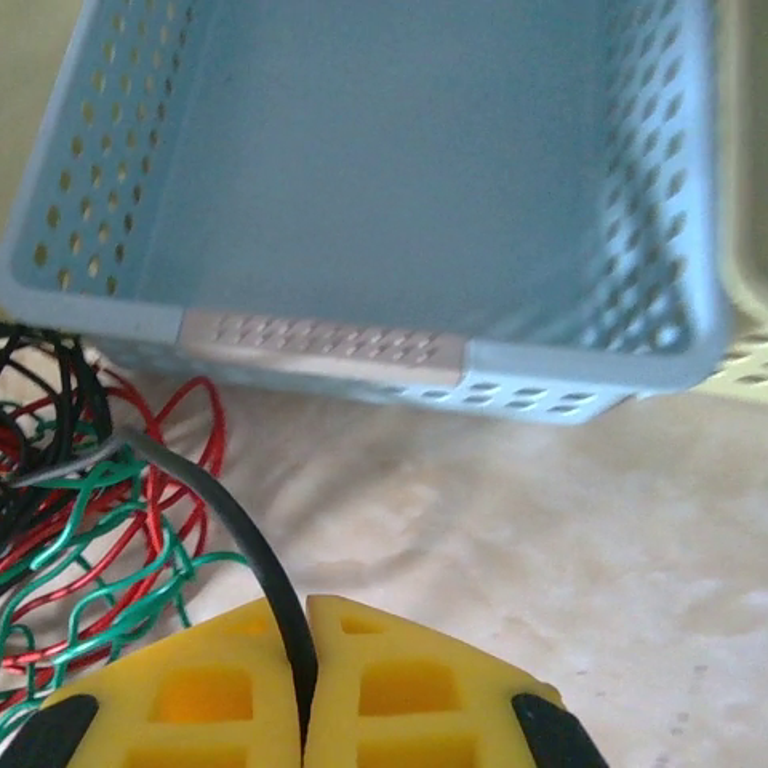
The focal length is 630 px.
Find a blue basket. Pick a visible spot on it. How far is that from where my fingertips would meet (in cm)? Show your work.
Where the fingertips would meet: pixel (295, 628), depth: about 9.3 cm
Blue basket: pixel (324, 343), depth: about 17.2 cm
Forward = object depth - fingertip depth = 17.2 - 9.3 = 7.9 cm
Right of the fingertips: about 0.8 cm
Down from the fingertips: about -4.8 cm
Total distance = sqrt(forward^2 + right^2 + down^2) = sqrt(7.9^2 + 0.8^2 + (-4.8)^2) = 9.3 cm
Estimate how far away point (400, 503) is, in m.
0.24
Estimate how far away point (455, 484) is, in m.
0.24
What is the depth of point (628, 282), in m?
0.22
